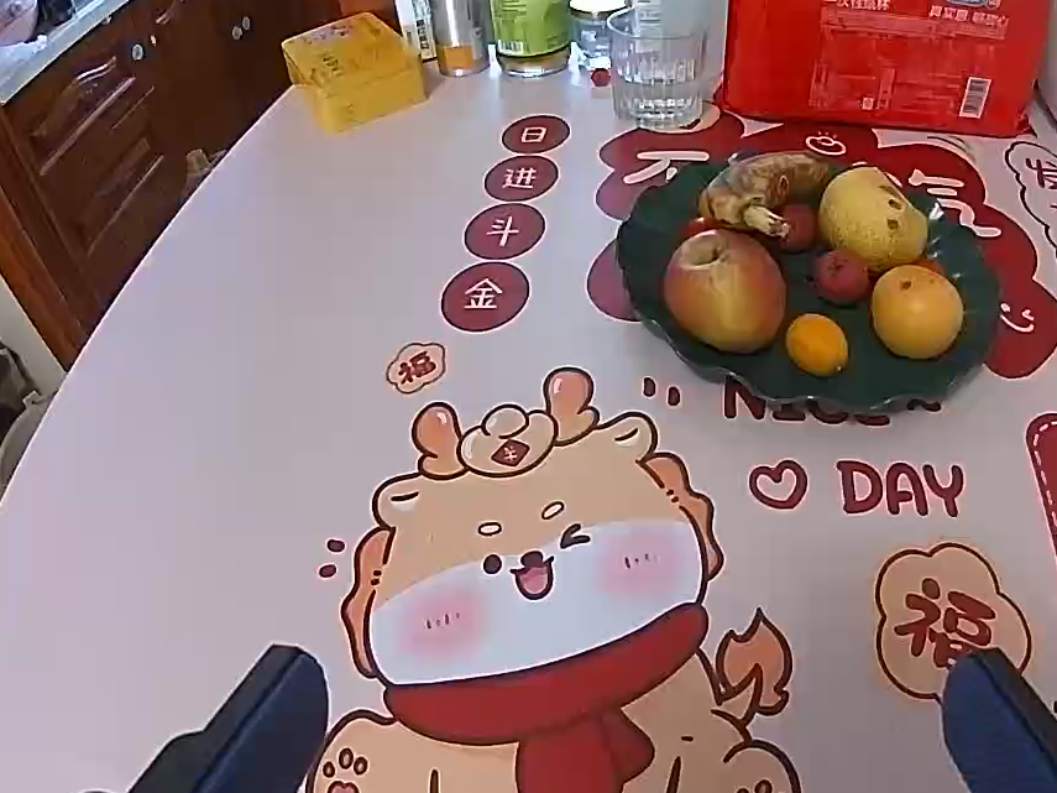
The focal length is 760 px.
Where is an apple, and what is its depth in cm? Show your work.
Location: (723, 282)
Opposite edges: (669, 261), (782, 318)
Size in pixels = sqrt((782 - 669)^2 + (318 - 261)^2) = 127 px
True size ≈ 6.8 cm
Distance from the camera = focal length * true size / size in pixels = 760 * 6.8 / 127 = 40.7 cm
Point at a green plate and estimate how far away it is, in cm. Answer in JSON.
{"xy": [874, 382], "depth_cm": 40.6}
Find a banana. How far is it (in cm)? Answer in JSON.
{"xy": [751, 187], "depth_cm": 39.8}
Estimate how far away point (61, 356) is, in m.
1.14
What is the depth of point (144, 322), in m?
0.47
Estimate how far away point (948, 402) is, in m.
0.41
